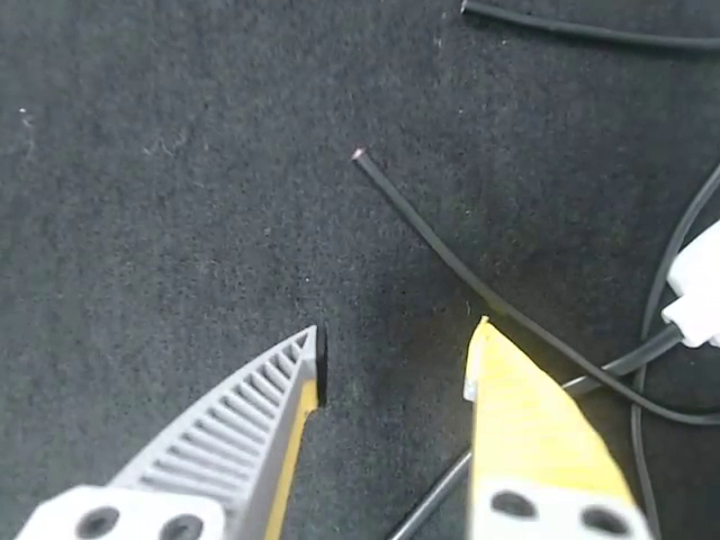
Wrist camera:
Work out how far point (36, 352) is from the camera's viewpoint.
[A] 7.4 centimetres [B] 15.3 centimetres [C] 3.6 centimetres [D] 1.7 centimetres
B
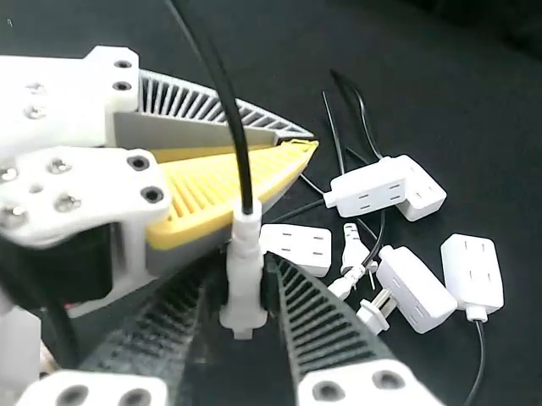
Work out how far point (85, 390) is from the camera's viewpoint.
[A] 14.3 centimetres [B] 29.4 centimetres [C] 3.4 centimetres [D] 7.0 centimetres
D
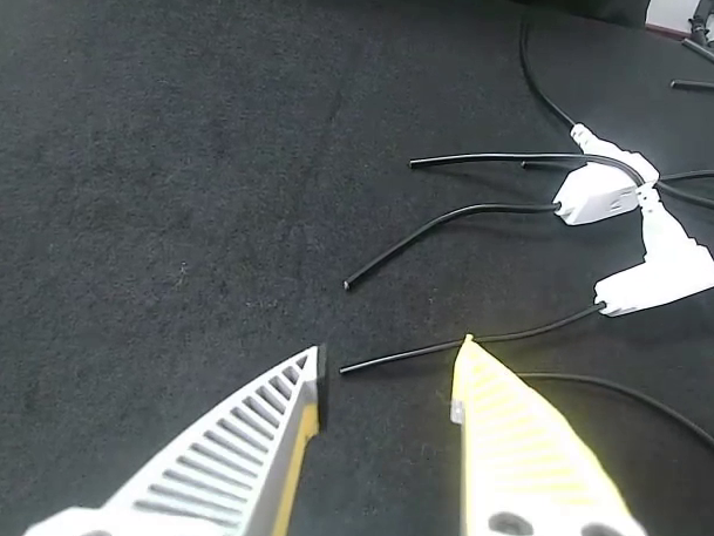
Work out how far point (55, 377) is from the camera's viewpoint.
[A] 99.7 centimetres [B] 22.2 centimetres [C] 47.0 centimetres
B
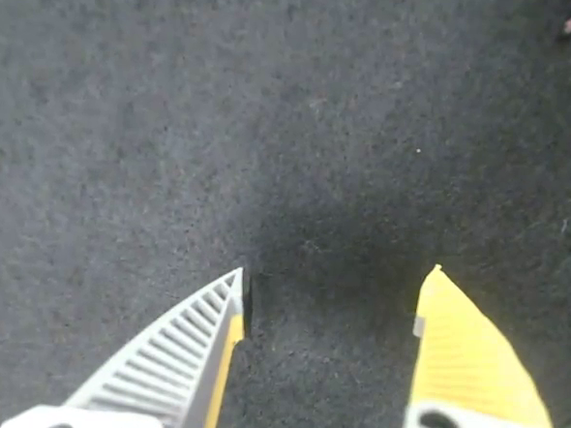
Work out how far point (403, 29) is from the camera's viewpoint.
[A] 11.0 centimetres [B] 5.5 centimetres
A
